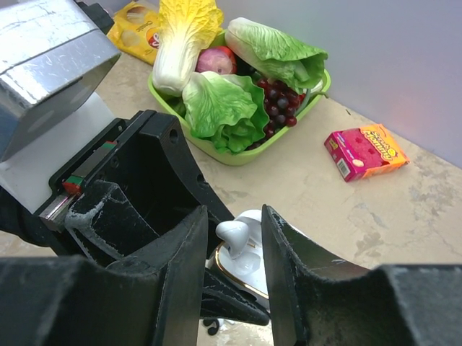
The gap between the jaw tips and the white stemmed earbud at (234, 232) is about 1 centimeter.
